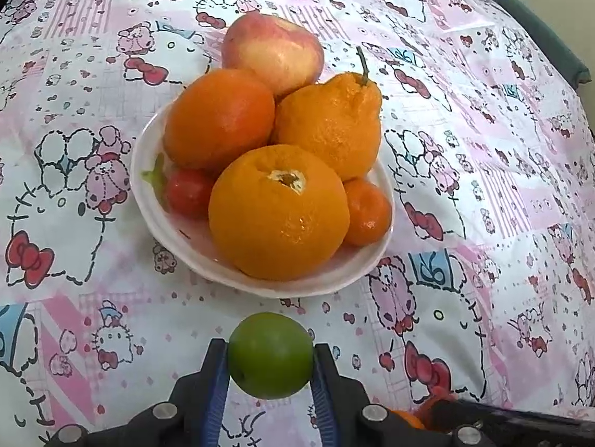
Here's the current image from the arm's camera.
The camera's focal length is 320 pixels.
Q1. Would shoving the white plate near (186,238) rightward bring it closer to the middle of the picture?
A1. yes

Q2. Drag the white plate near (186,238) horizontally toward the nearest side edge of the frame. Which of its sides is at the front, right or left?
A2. left

